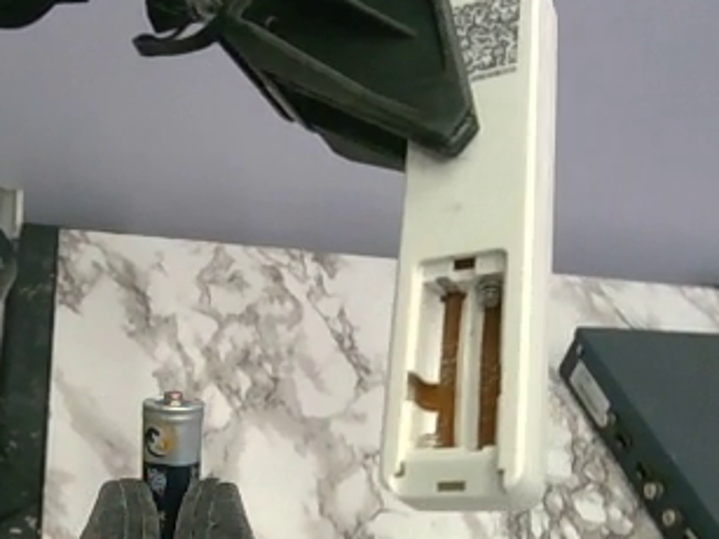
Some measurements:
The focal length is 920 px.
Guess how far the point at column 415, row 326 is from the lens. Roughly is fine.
About 24 cm.
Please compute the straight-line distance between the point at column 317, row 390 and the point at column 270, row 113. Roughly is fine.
About 25 cm.
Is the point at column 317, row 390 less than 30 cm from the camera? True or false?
False.
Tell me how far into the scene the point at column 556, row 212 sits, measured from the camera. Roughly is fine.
About 91 cm.
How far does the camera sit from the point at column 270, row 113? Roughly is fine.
About 79 cm.
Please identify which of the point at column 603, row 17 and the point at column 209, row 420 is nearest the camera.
The point at column 209, row 420.
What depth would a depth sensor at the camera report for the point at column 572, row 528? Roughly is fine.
About 61 cm.
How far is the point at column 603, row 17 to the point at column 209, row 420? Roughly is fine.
About 47 cm.
